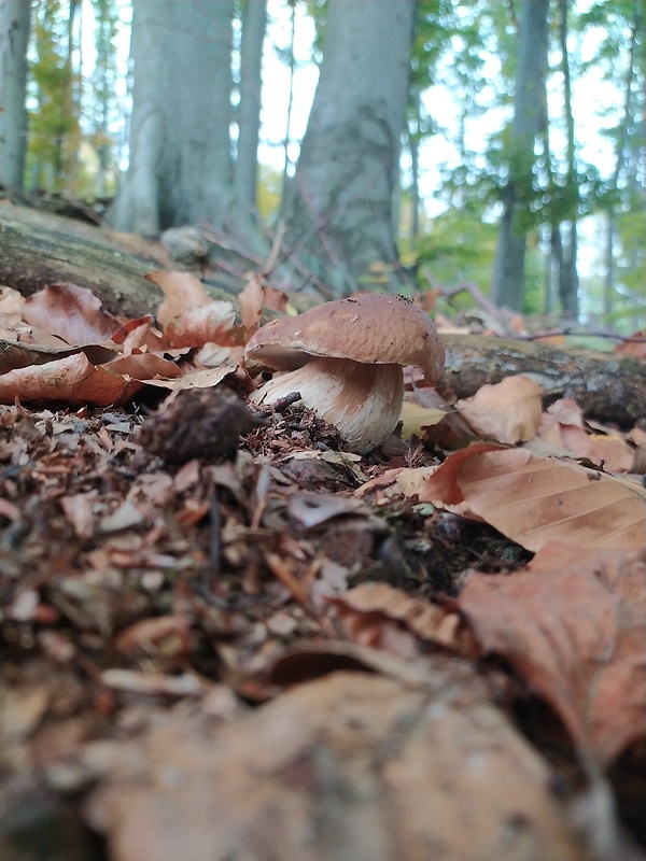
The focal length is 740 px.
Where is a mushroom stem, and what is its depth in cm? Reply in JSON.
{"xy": [345, 397], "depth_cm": 33.5}
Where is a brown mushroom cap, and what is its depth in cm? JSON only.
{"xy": [352, 335], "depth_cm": 30.8}
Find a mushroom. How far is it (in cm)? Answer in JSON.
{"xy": [348, 363], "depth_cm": 33.7}
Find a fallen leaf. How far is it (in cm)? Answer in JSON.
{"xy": [399, 610], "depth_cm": 18.4}
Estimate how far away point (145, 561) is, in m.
0.189
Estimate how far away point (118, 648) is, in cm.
17.3
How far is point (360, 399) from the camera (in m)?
0.336
